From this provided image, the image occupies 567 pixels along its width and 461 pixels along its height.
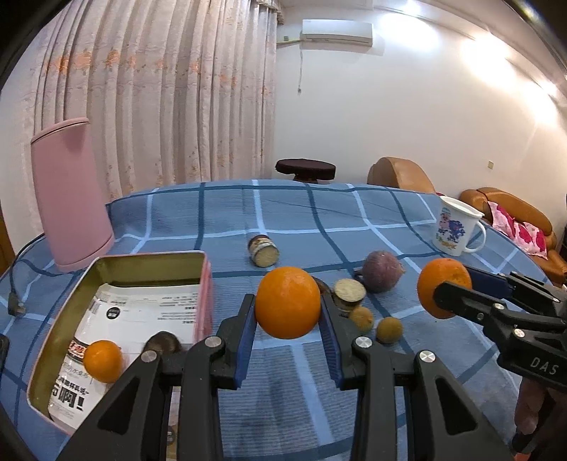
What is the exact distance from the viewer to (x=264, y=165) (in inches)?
92.94

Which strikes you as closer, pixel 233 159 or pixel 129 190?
pixel 129 190

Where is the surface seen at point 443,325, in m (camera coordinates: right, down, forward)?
(0.183, 0.093, 0.191)

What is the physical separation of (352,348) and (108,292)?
271 mm

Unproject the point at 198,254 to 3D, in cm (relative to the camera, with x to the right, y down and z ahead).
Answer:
(-8.8, 1.0, 20.9)

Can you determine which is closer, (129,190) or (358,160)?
(129,190)

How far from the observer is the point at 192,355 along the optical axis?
0.067m

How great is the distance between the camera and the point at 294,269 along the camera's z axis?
4.53 inches

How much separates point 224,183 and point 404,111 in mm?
2604

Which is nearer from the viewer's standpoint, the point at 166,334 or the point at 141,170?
the point at 166,334

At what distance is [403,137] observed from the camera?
6.872 feet

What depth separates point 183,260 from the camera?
21.1 cm

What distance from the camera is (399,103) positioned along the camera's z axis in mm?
1901

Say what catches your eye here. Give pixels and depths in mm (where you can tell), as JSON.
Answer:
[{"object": "orange", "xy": [288, 301], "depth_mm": 101}, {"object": "tin", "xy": [209, 284]}]

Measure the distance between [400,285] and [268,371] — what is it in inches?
7.78

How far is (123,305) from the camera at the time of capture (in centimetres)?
18.7

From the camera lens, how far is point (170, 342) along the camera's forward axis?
0.138 m

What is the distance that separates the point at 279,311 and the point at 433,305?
0.358 ft
